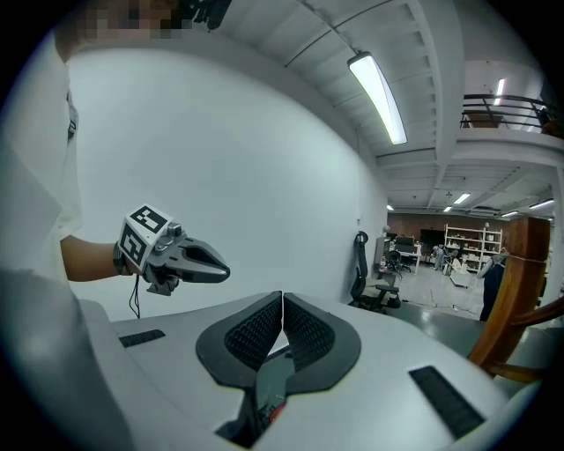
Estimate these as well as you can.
The camera depth at the spot at <211, 290> is 0.592 meters.
Measured from the camera, the spot at <336, 135> sits behind the spot at <196, 288> by 0.623 meters.
The camera is separated from the spot at <384, 232> by 2.115 meters.
